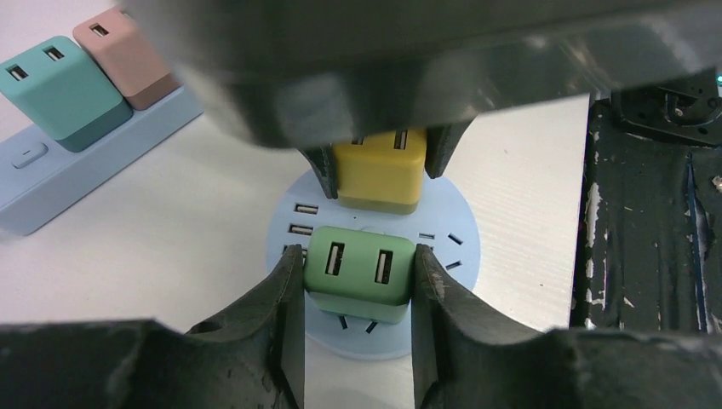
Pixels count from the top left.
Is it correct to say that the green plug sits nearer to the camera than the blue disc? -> yes
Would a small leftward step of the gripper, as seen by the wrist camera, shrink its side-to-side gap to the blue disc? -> no
